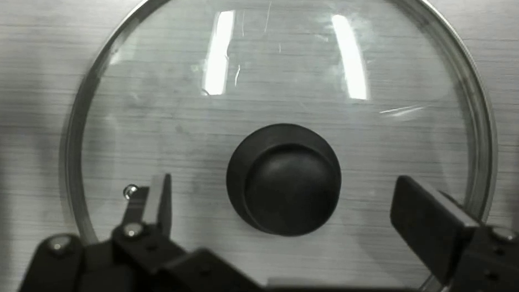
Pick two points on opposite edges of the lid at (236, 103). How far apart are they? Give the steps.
Real size ~ 25.1 cm
Opposite edges: (90, 69), (495, 164)
Apparent size = sqrt((495 - 90)**2 + (164 - 69)**2) = 416 px
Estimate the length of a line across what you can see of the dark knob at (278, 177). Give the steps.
Real size ~ 5.9 cm
Opposite edges: (228, 167), (339, 191)
Apparent size = sqrt((339 - 228)**2 + (191 - 167)**2) = 114 px
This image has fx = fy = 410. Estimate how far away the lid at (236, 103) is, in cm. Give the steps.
Distance from the camera = focal length * real size / apparent size = 410 * 25.1 / 416 = 24.7 cm
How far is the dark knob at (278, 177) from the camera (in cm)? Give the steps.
Distance from the camera = focal length * real size / apparent size = 410 * 5.9 / 114 = 21.2 cm
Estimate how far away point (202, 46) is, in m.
0.244
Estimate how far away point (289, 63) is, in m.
0.244
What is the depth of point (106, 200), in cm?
26.0
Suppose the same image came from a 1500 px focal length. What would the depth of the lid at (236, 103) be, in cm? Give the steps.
Distance from the camera = focal length * real size / apparent size = 1500 * 25.1 / 416 = 90.5 cm
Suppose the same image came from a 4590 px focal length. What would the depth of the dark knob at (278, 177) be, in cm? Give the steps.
Distance from the camera = focal length * real size / apparent size = 4590 * 5.9 / 114 = 237.6 cm
